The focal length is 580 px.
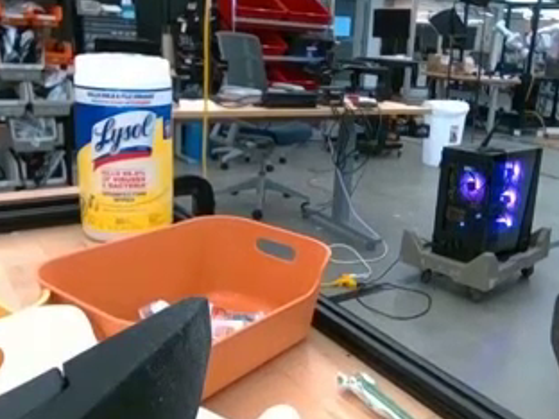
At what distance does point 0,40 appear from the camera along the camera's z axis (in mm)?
1996

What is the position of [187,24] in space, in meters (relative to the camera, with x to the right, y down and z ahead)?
(-0.566, -1.157, 3.688)

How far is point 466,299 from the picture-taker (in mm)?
2458

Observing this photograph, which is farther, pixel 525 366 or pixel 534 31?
pixel 534 31

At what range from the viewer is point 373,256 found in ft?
9.51

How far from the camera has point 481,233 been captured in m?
2.42

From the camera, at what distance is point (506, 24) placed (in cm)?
491.4

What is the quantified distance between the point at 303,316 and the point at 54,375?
1.315ft

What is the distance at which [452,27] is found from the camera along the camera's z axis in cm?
435.4

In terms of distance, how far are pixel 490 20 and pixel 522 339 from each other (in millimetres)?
3423

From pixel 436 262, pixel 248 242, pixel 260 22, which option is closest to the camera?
pixel 248 242

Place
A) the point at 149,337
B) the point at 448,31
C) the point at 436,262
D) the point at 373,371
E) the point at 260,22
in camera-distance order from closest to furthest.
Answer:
the point at 149,337, the point at 373,371, the point at 436,262, the point at 260,22, the point at 448,31

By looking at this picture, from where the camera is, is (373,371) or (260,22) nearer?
(373,371)

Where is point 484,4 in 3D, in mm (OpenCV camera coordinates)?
(1582, -1577, 4360)

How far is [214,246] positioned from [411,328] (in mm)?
1815

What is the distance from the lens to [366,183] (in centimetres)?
419.6

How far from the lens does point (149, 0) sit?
385.6 cm

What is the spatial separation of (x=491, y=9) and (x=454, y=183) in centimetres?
307.9

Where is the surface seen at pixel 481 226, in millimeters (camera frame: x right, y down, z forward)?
(860, 72, 2411)

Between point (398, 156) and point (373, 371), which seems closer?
point (373, 371)

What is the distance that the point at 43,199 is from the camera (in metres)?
0.80

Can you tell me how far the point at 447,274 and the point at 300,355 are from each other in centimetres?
213.8

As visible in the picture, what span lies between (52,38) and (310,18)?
2.01 meters
